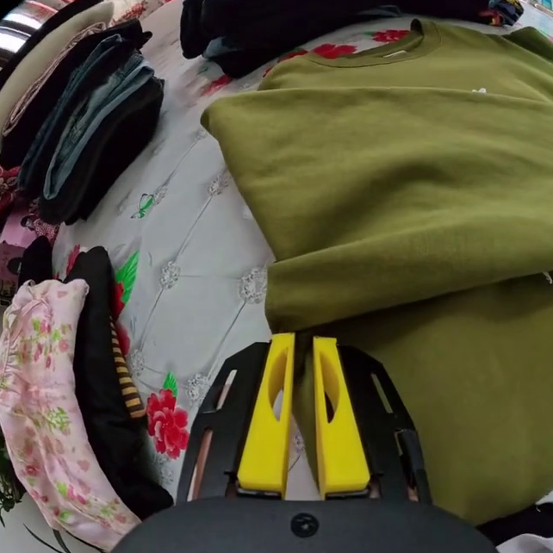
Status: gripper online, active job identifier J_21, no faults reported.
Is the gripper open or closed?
Slightly open

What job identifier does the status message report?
The status message reports the job identifier J_21.

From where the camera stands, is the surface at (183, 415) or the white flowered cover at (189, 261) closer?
The surface at (183, 415).

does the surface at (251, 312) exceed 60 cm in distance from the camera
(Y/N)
N.

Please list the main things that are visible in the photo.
Green sweatshirt, folded clothes, floral cover, yellow and black gripper

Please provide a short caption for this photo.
A gripper is positioned before a partly folded garment, with other folded clothes lying nearby on a floral cover.

